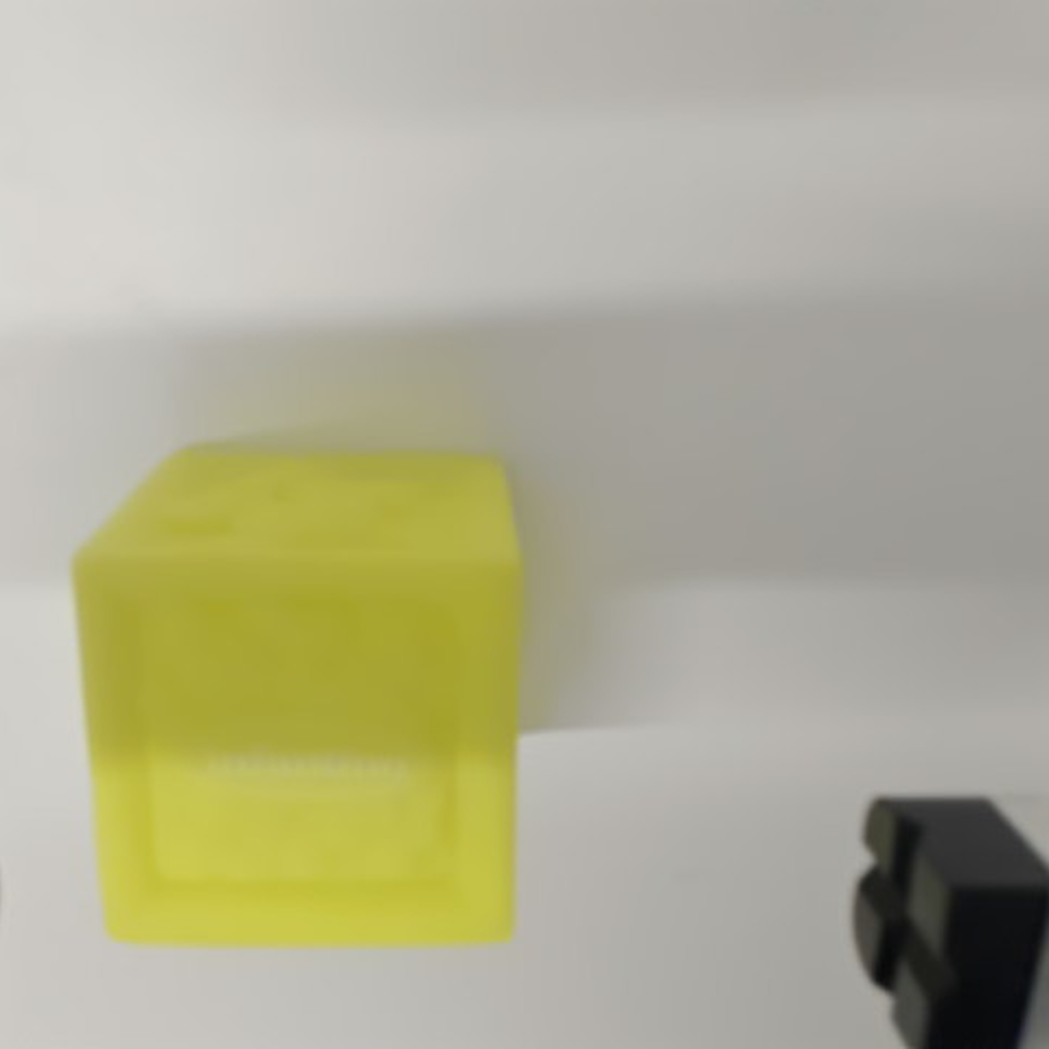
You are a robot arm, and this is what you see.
- Edge to edge, how wide is the small yellow plastic cube?
(A) 55 mm (B) 20 mm (C) 33 mm
- (A) 55 mm
- Estimate how far from the lens the small yellow plastic cube is.
(A) 236 mm (B) 49 mm (C) 140 mm (D) 83 mm
- (C) 140 mm
